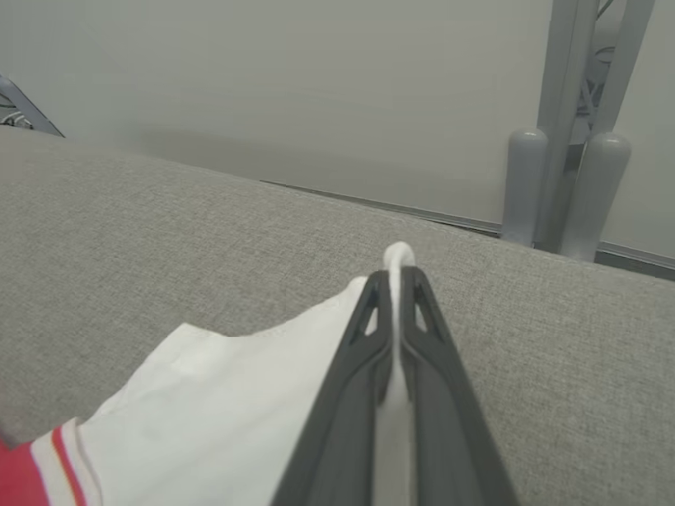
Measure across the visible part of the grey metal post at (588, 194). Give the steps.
Real size ≈ 4.3 cm
Endpoints: (573, 189), (612, 202)
Size in pixels = √((612 - 573)² + (202 - 189)²) = 41 px
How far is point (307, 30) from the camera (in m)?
0.418
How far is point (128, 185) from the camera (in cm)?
25.9
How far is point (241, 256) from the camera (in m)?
0.198
